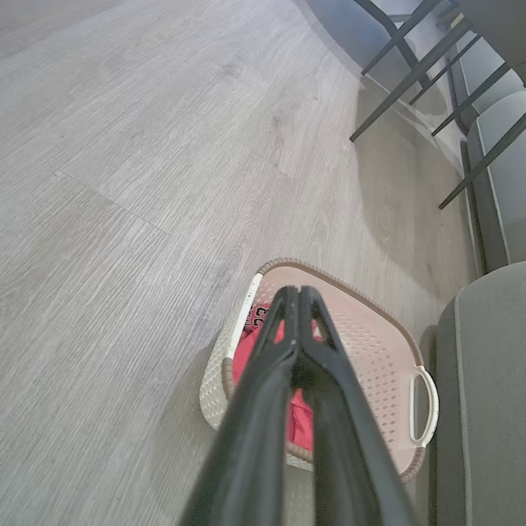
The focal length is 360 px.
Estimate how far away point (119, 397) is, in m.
0.424
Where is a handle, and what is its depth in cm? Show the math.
Location: (421, 373)
Opposite edges: (424, 368), (424, 446)
Span in the image = 446 - 368 = 78 px
Real span ≈ 10.4 cm
Depth = focal length × real span / span in the image = 360 × 10.4 / 78 = 48.0 cm
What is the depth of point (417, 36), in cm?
190.9
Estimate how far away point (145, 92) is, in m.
0.698
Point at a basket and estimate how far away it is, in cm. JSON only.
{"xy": [382, 349], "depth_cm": 57.2}
